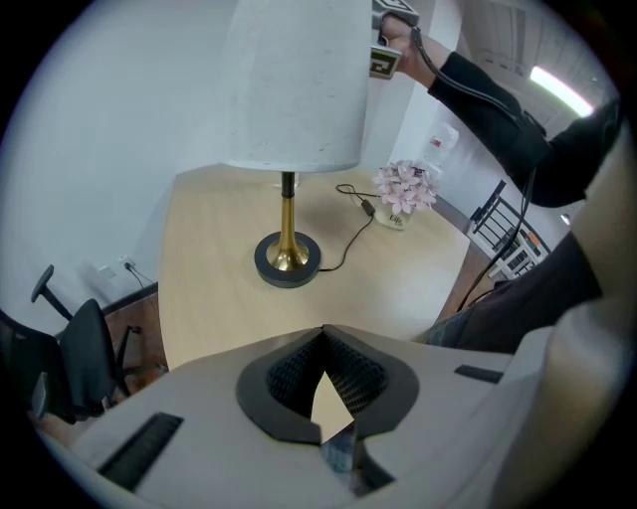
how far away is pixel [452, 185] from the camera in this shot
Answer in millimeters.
2846
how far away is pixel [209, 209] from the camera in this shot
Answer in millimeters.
384
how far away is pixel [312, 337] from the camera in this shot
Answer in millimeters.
93
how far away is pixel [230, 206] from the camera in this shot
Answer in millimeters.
405
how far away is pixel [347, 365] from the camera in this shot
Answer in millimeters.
75
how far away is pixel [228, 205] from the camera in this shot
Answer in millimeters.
409
